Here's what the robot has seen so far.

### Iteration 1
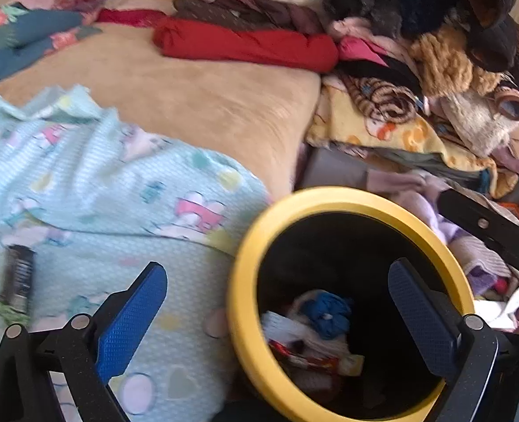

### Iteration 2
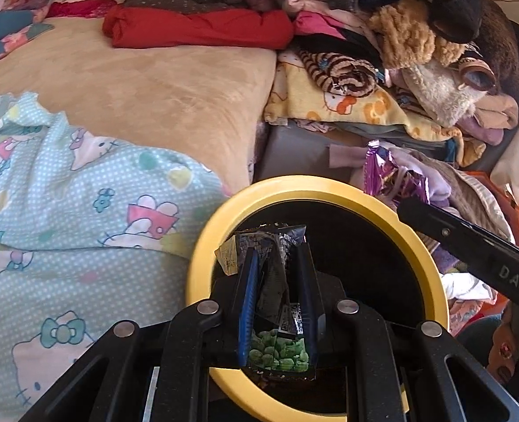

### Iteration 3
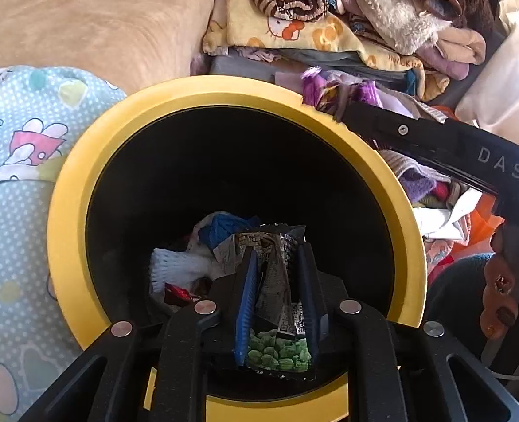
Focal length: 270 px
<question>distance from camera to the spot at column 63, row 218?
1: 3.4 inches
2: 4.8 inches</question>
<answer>2: 4.8 inches</answer>
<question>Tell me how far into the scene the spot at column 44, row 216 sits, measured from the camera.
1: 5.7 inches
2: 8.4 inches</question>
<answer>1: 5.7 inches</answer>
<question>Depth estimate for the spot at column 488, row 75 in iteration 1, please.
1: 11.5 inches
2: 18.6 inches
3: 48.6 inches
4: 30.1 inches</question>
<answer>2: 18.6 inches</answer>
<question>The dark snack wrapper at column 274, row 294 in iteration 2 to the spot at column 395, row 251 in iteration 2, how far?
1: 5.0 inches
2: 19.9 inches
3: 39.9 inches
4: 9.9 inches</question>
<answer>4: 9.9 inches</answer>
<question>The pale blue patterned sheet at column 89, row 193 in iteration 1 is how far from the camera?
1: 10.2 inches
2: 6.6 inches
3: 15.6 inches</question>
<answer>1: 10.2 inches</answer>
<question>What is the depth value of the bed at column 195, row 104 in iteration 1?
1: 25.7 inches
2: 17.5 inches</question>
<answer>2: 17.5 inches</answer>
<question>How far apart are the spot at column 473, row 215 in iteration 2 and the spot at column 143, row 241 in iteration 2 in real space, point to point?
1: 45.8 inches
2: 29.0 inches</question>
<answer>2: 29.0 inches</answer>
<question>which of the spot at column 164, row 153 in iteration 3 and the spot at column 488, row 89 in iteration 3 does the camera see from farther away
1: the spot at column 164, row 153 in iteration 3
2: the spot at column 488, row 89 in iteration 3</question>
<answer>2: the spot at column 488, row 89 in iteration 3</answer>
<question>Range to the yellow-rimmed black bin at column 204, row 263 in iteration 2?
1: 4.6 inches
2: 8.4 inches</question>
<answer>2: 8.4 inches</answer>
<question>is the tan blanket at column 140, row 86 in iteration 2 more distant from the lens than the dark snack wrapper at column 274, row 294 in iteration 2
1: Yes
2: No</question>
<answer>1: Yes</answer>
